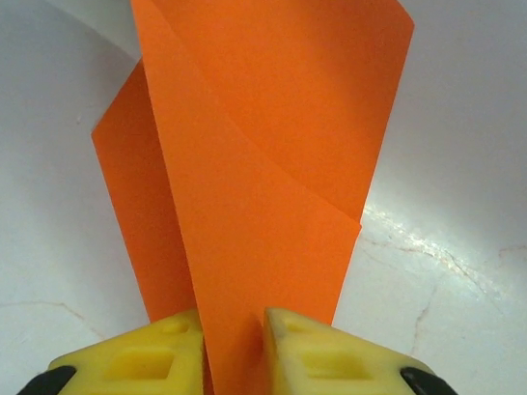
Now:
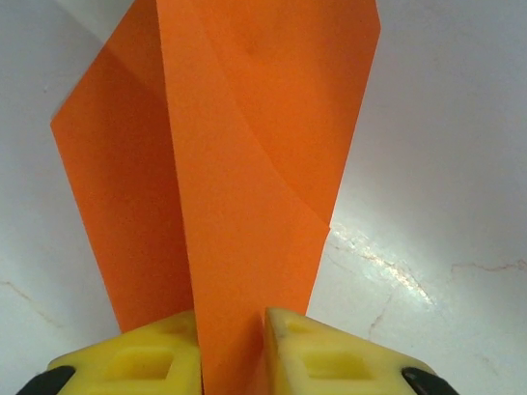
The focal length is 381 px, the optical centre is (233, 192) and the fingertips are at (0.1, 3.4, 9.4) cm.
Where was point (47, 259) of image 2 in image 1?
[97, 278]
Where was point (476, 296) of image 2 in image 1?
out of view
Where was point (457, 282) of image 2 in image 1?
[507, 267]
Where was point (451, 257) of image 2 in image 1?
[498, 242]
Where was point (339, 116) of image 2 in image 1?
[364, 114]
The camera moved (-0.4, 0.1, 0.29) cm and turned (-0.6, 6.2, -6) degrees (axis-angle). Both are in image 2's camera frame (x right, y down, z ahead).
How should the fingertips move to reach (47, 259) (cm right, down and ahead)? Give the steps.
Same point in image 1: (97, 278)
Lens distortion: small
Without the rotation = (97, 278) rotated by (0.6, -6.2, 6) degrees = (40, 260)
Parallax in x = 40 - 47 = -7 px, too small to triangulate
Estimated depth ≈ 10.8 cm
Right of the camera = (x - centre x) · depth / focal length = (47 - 233) · 10.8 / 381 = -5.3 cm
Down from the camera = (y - centre y) · depth / focal length = (259 - 192) · 10.8 / 381 = 1.9 cm
Offset = (right, down, depth) - fingertips = (-5.3, 1.9, 10.8) - (0.1, 3.4, 9.4) = (-5.4, -1.5, 1.4) cm
Between the fingers? no
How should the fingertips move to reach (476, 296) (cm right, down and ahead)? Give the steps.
Same point in image 1: out of view, so can't triangulate
Estimated depth ≈ 12.8 cm
Right of the camera ≈ 8.3 cm
Down from the camera ≈ 3.6 cm
Offset = (right, down, depth) - fingertips = (8.3, 3.6, 12.8) - (0.1, 3.4, 9.4) = (8.2, 0.2, 3.4) cm
Between the fingers? no
